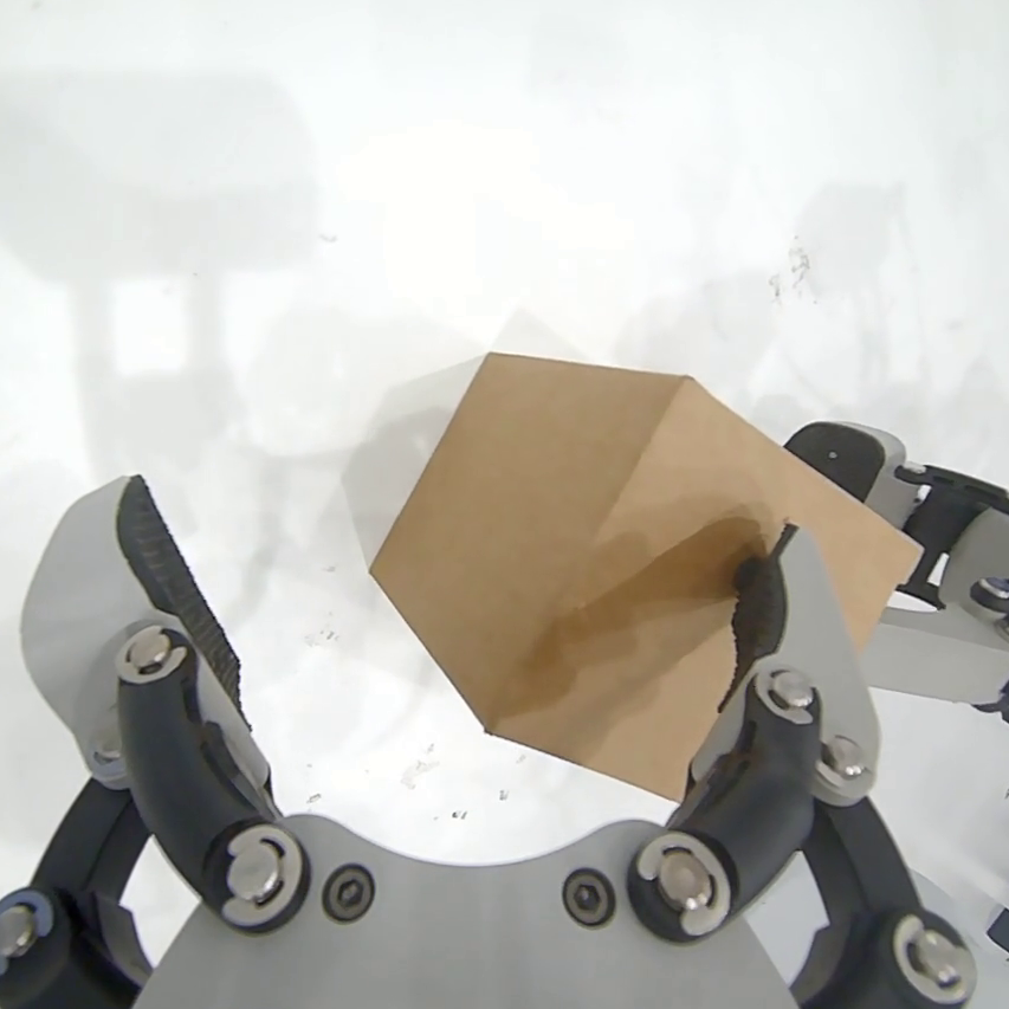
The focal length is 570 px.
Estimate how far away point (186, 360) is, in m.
0.140
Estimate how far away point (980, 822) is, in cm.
339.1
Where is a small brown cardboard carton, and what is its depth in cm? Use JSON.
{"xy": [580, 523], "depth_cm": 11.7}
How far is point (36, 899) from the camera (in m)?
0.069
